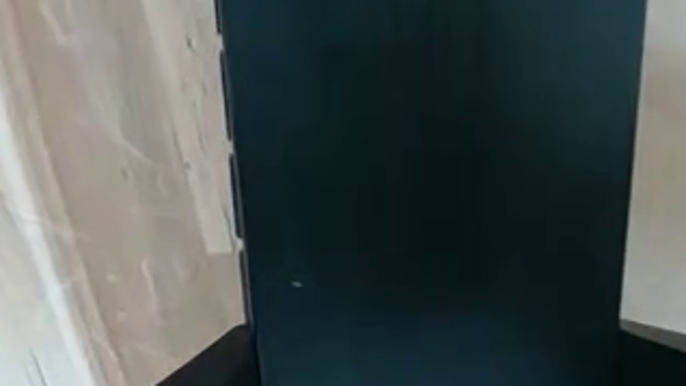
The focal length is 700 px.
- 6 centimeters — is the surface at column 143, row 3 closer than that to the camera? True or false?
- false
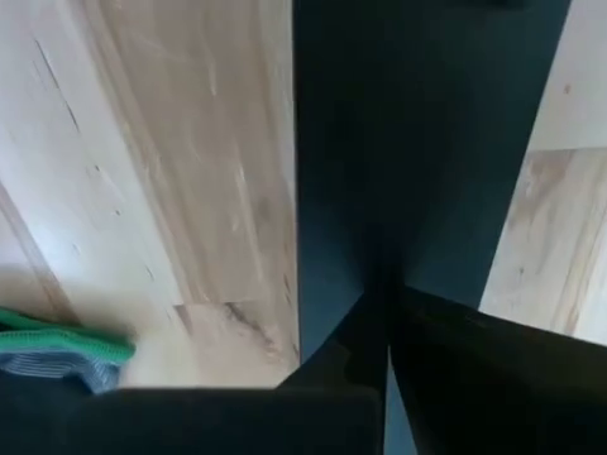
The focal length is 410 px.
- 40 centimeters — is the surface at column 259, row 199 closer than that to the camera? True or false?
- true
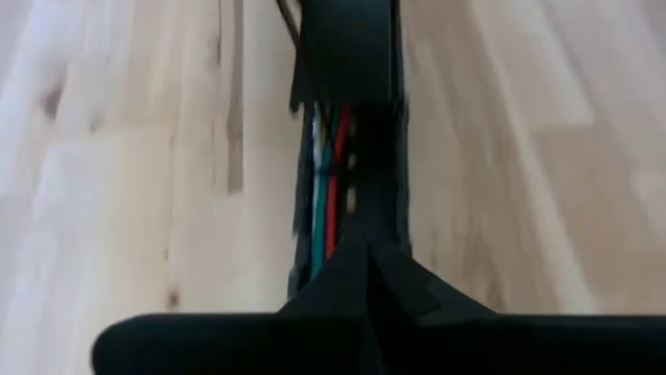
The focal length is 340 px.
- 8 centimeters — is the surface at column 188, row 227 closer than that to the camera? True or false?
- false
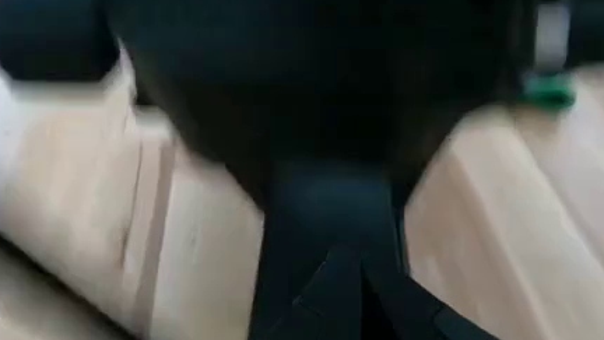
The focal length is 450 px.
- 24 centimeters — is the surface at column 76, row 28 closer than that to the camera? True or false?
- true
